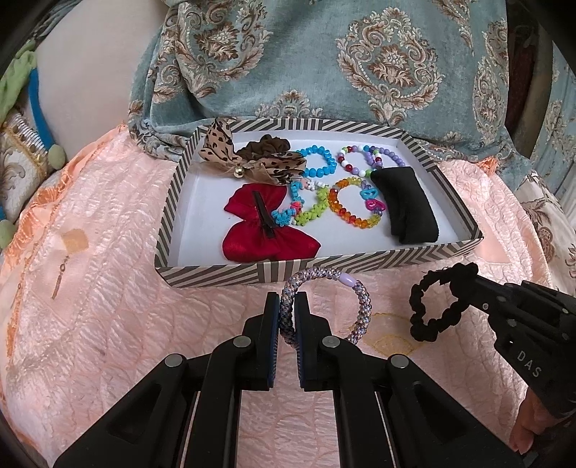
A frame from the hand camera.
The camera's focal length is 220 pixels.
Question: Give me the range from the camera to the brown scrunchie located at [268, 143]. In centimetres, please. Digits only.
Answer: 26

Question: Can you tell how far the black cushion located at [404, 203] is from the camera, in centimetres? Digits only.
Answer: 21

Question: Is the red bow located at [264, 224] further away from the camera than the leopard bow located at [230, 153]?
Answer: no

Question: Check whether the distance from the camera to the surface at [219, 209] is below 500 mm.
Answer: yes

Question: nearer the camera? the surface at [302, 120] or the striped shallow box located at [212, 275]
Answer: striped shallow box located at [212, 275]

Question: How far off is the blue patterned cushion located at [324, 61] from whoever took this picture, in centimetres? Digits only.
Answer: 27

